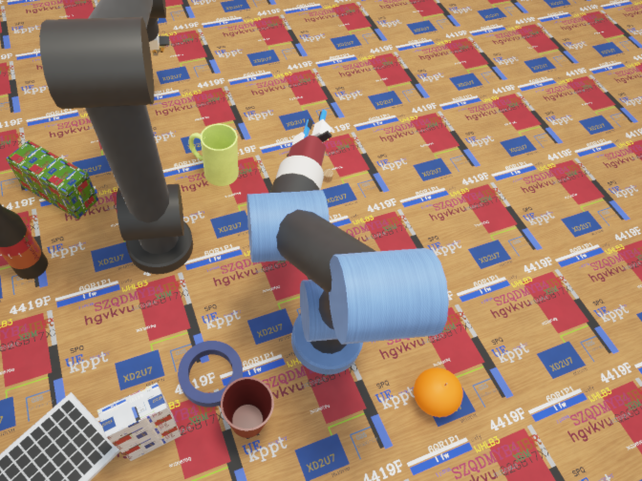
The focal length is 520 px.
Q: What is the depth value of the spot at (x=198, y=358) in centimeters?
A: Somewhere near 90 centimeters.
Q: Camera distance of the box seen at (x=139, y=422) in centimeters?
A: I'd say 68 centimeters.
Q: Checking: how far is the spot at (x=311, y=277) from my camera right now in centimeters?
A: I'd say 63 centimeters.
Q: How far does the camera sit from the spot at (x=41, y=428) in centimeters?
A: I'd say 80 centimeters.
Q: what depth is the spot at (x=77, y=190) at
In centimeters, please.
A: About 99 centimeters.
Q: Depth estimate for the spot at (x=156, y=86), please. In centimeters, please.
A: That's 127 centimeters.
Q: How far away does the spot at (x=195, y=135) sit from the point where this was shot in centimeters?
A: Around 106 centimeters.
